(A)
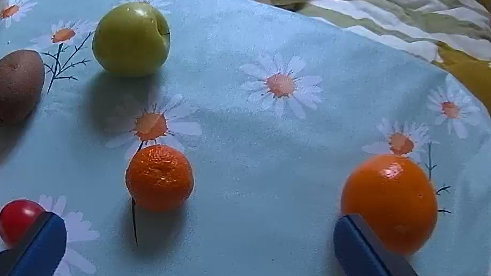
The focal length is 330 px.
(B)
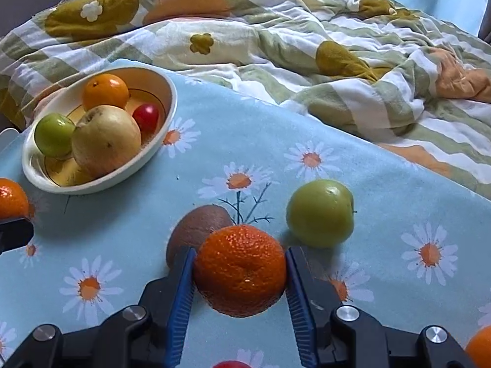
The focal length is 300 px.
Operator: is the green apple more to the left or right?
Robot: right
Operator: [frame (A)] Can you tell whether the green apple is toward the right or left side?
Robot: left
